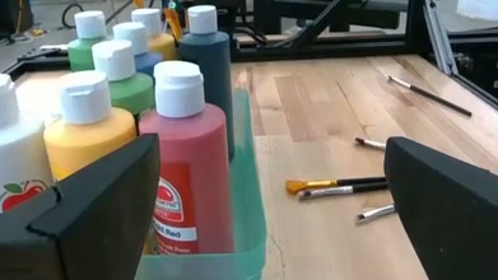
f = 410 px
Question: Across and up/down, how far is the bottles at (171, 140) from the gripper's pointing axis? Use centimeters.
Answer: left by 4.7 cm; down by 5.5 cm

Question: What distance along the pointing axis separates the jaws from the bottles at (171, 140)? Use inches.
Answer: 4.2 in

